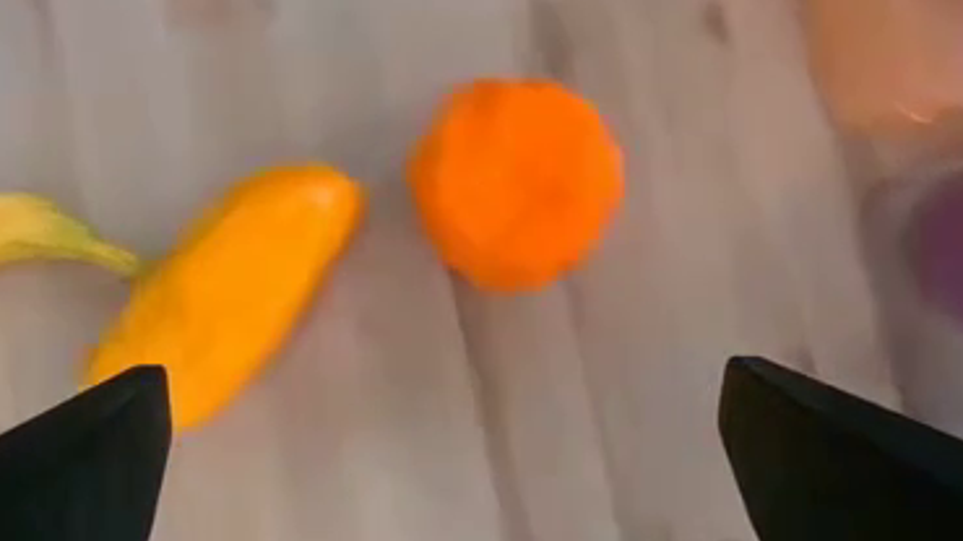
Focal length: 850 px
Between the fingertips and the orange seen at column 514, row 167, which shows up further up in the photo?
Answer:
In the photo, the orange seen at column 514, row 167 appears further up.
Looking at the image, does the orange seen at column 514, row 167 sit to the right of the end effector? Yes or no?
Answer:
Yes
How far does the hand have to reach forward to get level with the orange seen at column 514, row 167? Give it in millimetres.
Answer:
Looks like 173 mm.
